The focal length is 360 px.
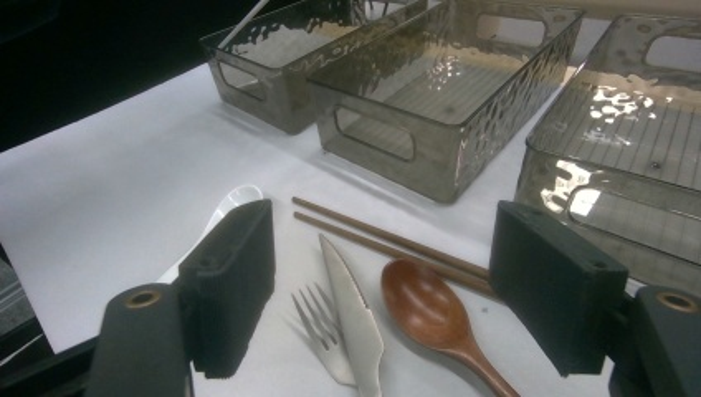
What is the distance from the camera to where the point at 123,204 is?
0.341 metres

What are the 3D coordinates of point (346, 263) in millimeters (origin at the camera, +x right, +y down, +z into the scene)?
(-3, 47, 263)

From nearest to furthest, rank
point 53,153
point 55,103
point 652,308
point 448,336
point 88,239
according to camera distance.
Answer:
1. point 652,308
2. point 448,336
3. point 88,239
4. point 53,153
5. point 55,103

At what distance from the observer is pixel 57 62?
0.503 meters

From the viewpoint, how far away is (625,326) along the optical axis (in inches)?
2.52

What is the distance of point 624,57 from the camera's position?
1.204 feet

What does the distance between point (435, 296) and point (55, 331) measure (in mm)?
261

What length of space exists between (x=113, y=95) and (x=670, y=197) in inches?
27.00

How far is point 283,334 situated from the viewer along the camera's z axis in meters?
0.228

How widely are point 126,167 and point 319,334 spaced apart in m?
0.298

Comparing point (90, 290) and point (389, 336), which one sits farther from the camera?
point (90, 290)

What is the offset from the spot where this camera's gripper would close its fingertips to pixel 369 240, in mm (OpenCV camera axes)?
(6, 25, 158)

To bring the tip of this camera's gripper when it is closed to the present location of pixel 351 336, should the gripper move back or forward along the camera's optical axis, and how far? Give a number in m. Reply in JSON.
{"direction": "forward", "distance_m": 0.097}

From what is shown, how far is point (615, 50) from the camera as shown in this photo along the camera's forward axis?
36.8cm

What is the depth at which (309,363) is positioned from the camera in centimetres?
21.4

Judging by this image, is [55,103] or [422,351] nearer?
[422,351]

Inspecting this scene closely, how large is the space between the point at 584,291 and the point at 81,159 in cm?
49.1

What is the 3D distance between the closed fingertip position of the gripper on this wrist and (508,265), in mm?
39

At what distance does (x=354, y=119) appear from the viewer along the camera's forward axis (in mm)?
318

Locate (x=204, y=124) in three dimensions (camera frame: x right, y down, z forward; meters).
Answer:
(-0.175, -0.089, 0.431)

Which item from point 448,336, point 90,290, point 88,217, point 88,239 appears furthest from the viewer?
point 88,217

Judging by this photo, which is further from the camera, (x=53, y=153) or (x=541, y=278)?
(x=53, y=153)

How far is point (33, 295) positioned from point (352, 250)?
247mm

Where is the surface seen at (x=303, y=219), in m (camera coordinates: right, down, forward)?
(-0.038, 0.017, 0.297)

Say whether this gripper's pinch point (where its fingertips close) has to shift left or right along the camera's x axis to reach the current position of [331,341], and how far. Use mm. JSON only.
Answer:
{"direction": "left", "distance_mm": 20}

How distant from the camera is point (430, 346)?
0.201 meters
